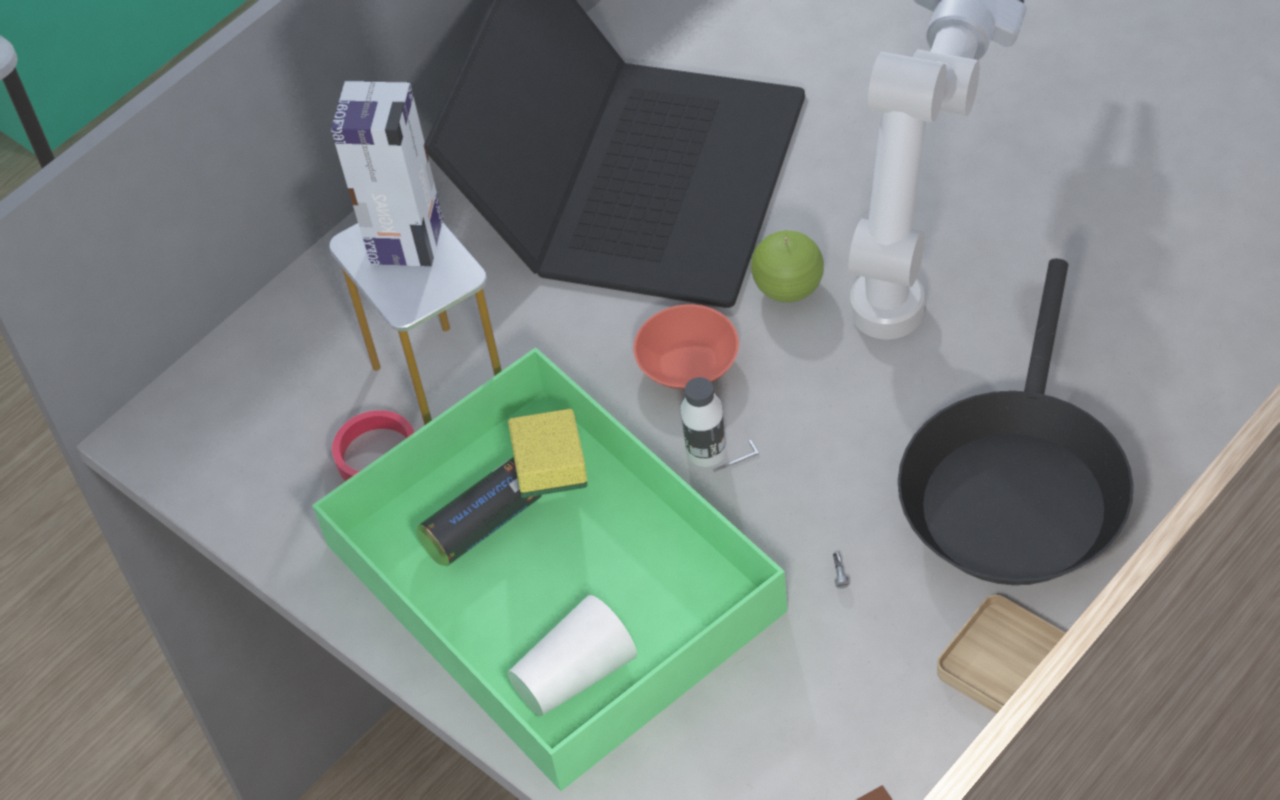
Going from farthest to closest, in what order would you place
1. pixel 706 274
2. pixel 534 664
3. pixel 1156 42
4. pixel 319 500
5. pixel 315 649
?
pixel 315 649 > pixel 1156 42 > pixel 706 274 > pixel 319 500 > pixel 534 664

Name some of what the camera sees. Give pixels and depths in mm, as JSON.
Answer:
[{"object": "laptop", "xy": [611, 156], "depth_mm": 2696}, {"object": "pan", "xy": [1017, 475], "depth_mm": 2372}]

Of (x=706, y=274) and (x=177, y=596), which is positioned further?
(x=177, y=596)

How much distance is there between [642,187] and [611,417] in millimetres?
391

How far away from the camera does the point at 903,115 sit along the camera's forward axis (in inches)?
92.26

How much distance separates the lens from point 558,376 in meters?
2.430

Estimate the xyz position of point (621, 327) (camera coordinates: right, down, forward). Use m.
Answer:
(-0.021, -0.082, 2.551)

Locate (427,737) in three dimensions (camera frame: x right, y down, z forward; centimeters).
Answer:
(-31.5, 50.0, 333.7)

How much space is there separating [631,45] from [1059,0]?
0.536 metres

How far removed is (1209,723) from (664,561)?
0.573 meters

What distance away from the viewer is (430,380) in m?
2.530

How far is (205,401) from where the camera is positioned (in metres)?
2.542

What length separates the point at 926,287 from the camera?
254.4 centimetres

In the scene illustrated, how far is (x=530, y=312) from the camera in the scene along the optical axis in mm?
2577

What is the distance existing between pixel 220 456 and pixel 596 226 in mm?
510

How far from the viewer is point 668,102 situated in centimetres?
274.2

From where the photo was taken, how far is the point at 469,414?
2.432 metres

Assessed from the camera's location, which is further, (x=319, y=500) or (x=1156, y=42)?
(x=1156, y=42)
